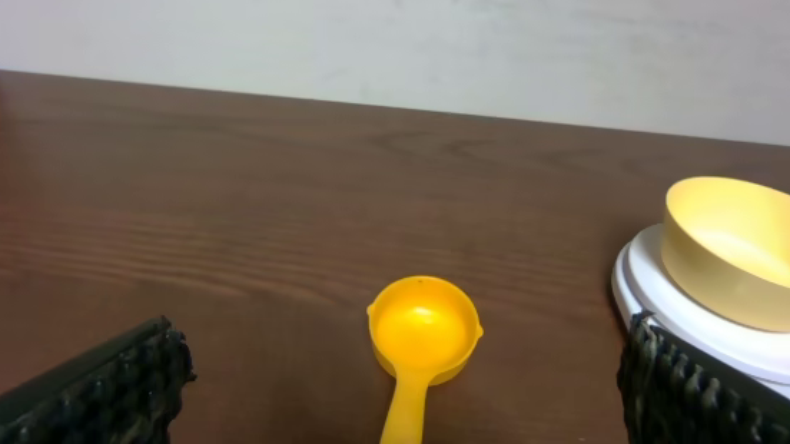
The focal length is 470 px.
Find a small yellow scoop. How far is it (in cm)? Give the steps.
Position in the image: (425, 328)
Opposite edges: (381, 363), (470, 354)
Span in the image = √((470 - 381)² + (363 - 354)²) = 89 px
Real span ≈ 5.1 cm
Distance from the camera = focal length · real span / span in the image = 470 · 5.1 / 89 = 26.9 cm
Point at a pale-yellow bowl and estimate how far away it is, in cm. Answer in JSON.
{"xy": [763, 257], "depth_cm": 33.2}
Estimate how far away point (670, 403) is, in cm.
8.1
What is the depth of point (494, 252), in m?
0.374
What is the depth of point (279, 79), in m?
0.599
